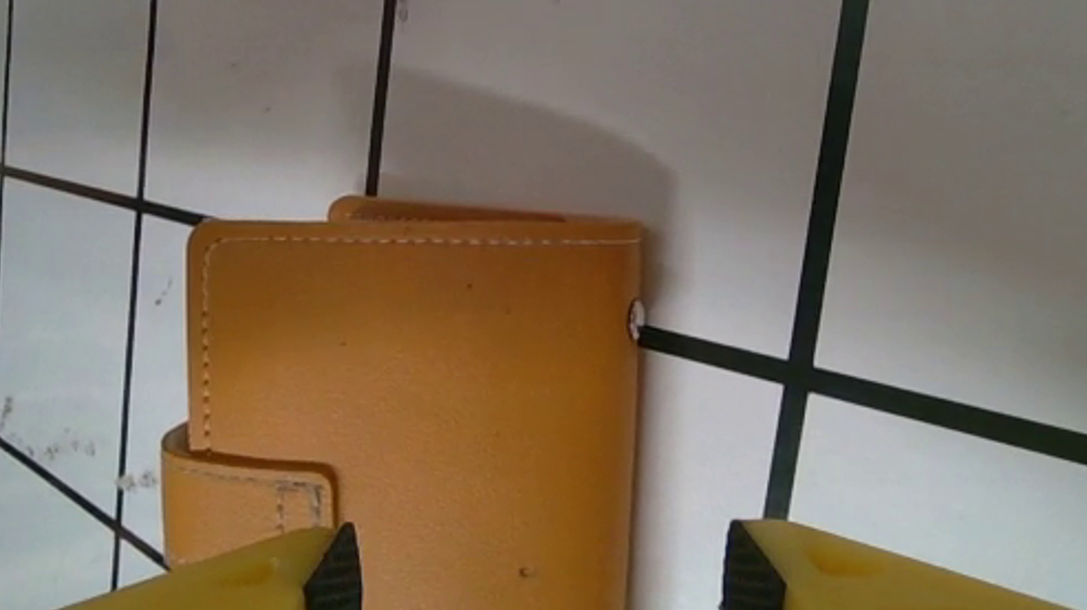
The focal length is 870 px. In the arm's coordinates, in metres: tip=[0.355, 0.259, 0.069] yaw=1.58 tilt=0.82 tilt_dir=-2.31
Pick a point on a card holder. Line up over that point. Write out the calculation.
Card holder: pixel (415, 417)
Going straight down, the gripper lands at: (762, 478)
Offset right in the image ≈ -0.046 m
Offset up in the image ≈ 0.010 m
Image right, in the arm's axes = (cos(yaw), sin(yaw)) = (cos(1.58), sin(1.58)) = (-0.009, 1.000)
Image up, in the arm's axes = (-sin(yaw), cos(yaw)) = (-1.000, -0.009)
Move = offset right × image right + offset up × image up = -0.046 × (-0.009, 1.000) + 0.010 × (-1.000, -0.009) = (-0.010, -0.046) m
New position = tip + move = (0.355, 0.259) + (-0.010, -0.046) = (0.345, 0.213) m
Distance to move = √((-0.010)² + (-0.046)²) = 0.047 m
Lined up before the move (within 0.02 m)? 0.047 ≥ 0.02, so no
